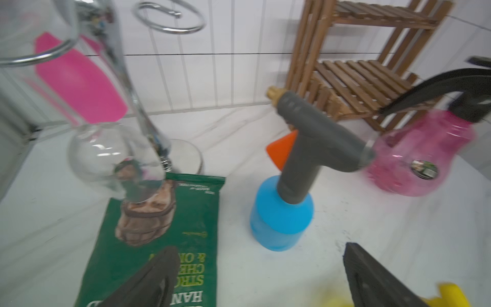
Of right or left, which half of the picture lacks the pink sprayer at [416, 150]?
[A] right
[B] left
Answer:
B
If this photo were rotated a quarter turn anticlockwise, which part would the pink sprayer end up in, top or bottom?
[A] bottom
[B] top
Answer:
B
